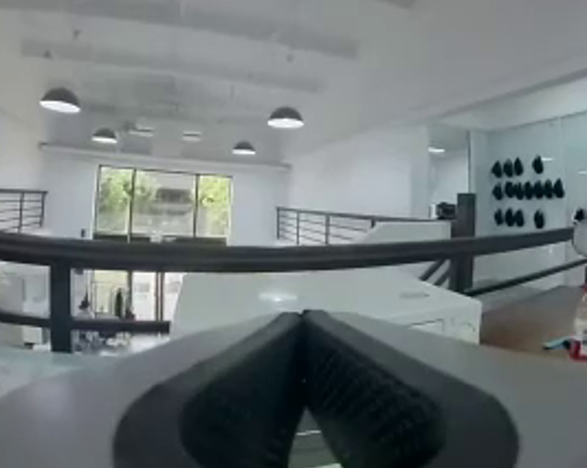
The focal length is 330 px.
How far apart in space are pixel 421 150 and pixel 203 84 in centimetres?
390.4

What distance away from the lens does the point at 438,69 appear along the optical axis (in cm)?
325.4

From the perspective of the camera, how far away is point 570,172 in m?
3.498

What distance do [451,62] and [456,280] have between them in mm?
2869

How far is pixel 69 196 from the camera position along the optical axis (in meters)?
5.645

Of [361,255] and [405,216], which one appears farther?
[405,216]

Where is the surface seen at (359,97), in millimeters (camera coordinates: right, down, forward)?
(1038, -2068, 4750)

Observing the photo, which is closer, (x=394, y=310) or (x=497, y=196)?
(x=394, y=310)

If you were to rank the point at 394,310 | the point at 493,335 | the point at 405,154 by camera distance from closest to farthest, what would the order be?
1. the point at 394,310
2. the point at 493,335
3. the point at 405,154

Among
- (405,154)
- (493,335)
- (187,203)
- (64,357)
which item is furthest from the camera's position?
(187,203)

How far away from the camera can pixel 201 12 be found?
3.651 meters

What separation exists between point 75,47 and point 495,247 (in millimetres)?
5806

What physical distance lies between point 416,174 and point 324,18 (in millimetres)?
2474

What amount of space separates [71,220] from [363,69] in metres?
5.923

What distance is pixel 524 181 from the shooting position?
4158 millimetres

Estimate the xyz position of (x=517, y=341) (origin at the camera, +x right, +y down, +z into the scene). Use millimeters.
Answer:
(697, 374, 962)

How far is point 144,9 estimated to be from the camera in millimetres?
3460

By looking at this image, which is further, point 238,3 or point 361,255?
point 238,3

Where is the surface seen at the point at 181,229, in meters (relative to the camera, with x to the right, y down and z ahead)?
(-2.171, -0.033, 6.369)

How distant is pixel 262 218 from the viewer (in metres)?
6.864

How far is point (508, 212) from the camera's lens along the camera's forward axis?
442.3 cm

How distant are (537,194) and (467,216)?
177.6 cm

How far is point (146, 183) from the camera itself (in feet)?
19.906
